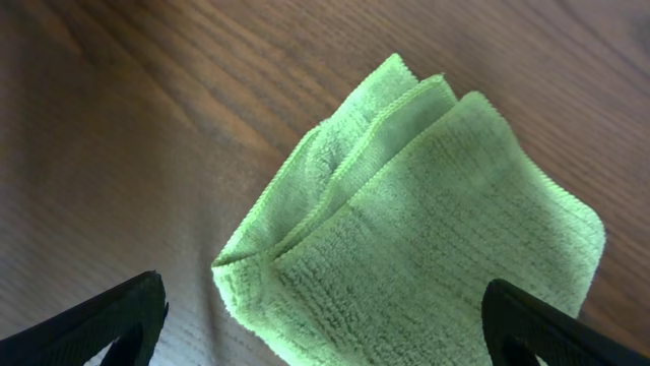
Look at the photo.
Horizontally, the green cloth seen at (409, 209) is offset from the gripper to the right.
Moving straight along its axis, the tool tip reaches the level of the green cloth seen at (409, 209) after 0.072 m.
